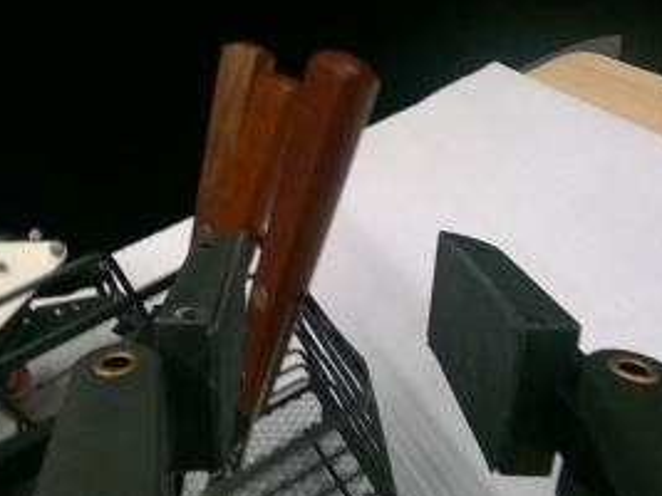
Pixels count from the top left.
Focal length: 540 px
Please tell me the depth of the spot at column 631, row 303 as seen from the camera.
11.6 in

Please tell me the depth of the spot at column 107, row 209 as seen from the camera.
39.1 in

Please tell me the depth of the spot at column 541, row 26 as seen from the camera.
49.4 in

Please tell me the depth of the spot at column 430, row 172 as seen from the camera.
15.6 in

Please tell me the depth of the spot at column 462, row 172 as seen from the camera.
15.4 in

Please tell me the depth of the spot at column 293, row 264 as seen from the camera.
4.2 in

